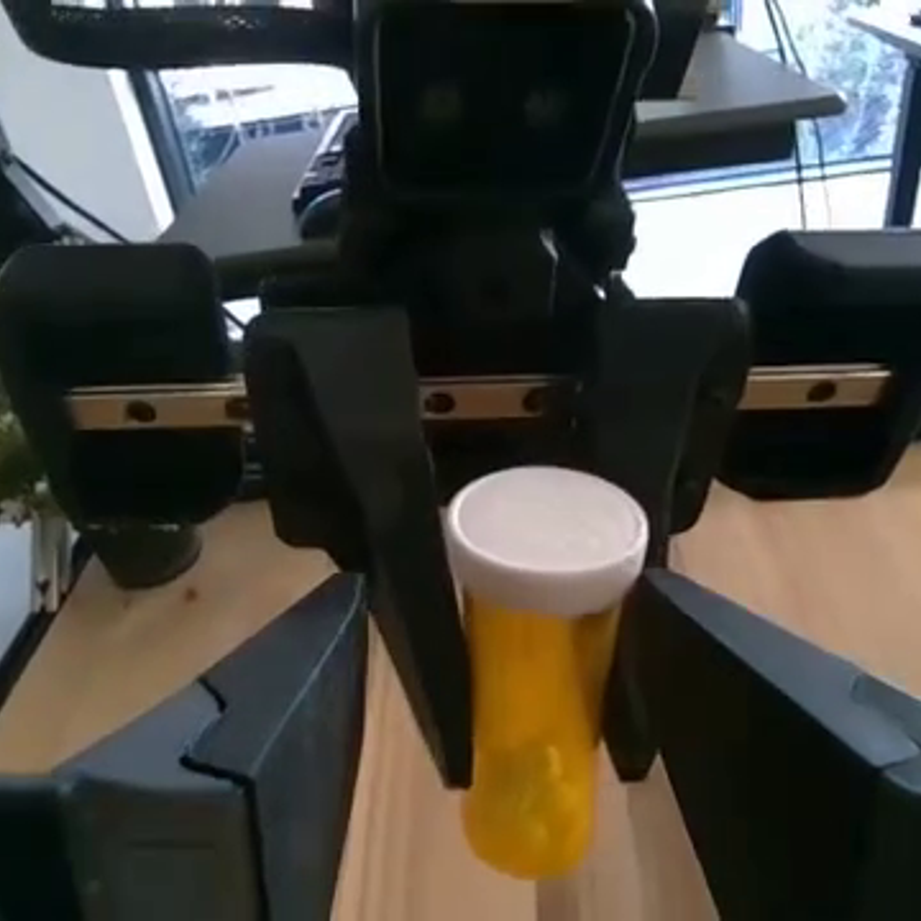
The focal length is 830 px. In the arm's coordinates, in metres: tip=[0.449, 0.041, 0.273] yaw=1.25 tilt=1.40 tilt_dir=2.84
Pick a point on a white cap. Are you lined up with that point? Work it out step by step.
White cap: at (548, 525)
Going straight down, the gripper lands at: (516, 602)
Error right in the picture ≈ 0.006 m
Error up in the picture ≈ 0.006 m
Picture right, in the arm's axes = (cos(yaw), sin(yaw)) = (cos(1.25), sin(1.25)) = (0.315, 0.949)
Picture up, in the arm's axes = (-sin(yaw), cos(yaw)) = (-0.949, 0.315)
Move = error right × picture right + error up × picture up = 0.006 × (0.315, 0.949) + 0.006 × (-0.949, 0.315) = (-0.004, 0.008) m
Goal = tip + move = (0.449, 0.041) + (-0.004, 0.008) = (0.445, 0.049) m
Length of the move = √((-0.004)² + 0.008²) = 0.009 m
Lined up (within 0.02 m)? 0.009 < 0.02, so yes
